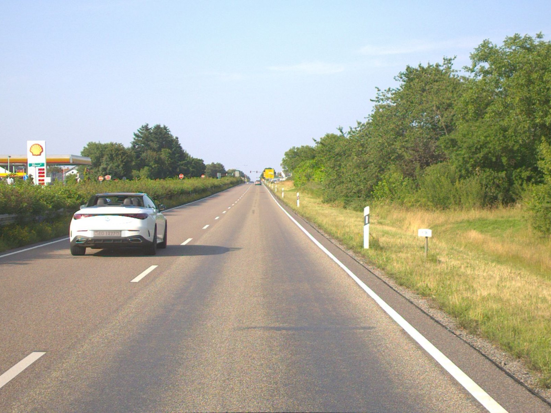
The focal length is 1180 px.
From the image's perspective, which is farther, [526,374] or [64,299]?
[64,299]

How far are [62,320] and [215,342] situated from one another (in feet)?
8.29

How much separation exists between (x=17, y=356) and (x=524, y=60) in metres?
62.8

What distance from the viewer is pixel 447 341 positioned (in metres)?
11.7

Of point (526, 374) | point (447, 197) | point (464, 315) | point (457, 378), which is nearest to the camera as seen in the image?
point (457, 378)

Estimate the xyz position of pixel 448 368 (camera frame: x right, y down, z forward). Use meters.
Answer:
(1.46, 1.36, 9.94)

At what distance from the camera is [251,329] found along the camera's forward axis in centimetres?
1268

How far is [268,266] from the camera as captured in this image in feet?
73.5

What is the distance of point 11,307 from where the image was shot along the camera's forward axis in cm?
1476

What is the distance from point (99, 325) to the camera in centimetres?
1291

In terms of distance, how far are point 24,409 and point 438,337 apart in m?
5.29

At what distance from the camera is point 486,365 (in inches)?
400

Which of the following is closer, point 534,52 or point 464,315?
point 464,315

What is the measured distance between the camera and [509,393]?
879 cm

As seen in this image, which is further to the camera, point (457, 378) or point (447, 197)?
point (447, 197)

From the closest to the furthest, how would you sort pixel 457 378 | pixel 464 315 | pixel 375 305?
pixel 457 378 < pixel 464 315 < pixel 375 305

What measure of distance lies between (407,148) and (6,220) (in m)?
50.4

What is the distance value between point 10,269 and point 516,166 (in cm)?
4991

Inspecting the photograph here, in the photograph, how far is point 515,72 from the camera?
70.3 m

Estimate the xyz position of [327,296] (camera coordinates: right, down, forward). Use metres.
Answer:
(0.73, 1.25, 16.48)

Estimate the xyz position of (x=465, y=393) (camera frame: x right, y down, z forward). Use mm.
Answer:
(1404, 1376, 8764)

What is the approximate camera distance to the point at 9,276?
19.7m

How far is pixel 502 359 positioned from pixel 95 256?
15.7 metres
